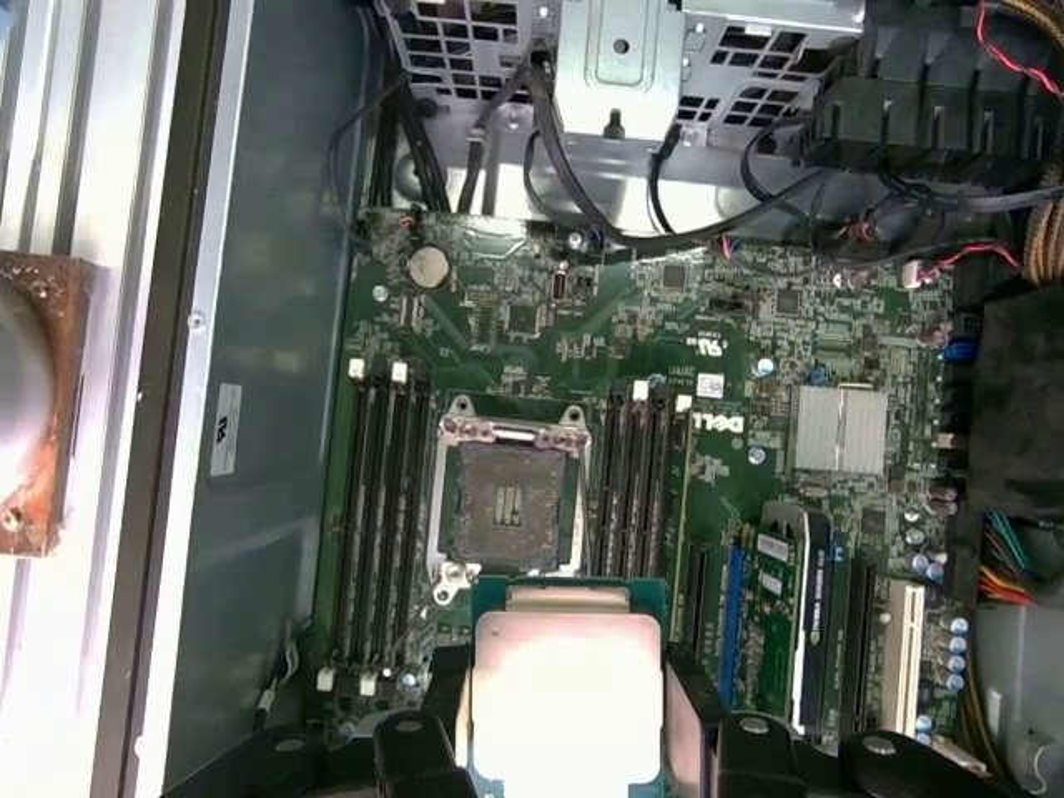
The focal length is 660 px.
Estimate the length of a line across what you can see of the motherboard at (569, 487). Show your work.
Physical size ≈ 30.8 cm
Endpoints: (330, 474), (955, 510)
Apparent size = √((955 − 330)² + (510 − 474)²) = 626 px
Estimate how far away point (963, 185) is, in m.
0.31
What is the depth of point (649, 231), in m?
0.34
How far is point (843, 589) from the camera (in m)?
0.32
